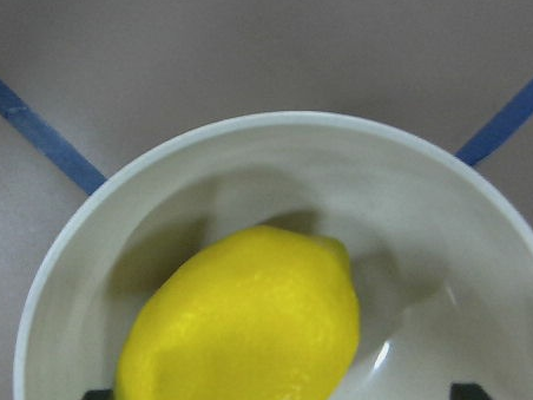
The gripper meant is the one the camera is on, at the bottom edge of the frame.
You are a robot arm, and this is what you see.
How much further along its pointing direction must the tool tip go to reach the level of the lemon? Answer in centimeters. 0.6 centimetres
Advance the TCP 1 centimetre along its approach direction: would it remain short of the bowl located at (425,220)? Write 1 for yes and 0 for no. 1
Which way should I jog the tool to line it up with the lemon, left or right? Left
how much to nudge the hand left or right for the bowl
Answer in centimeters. 5.0 centimetres right
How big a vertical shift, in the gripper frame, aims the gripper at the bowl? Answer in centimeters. 4.9 centimetres up
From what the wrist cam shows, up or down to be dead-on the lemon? Up
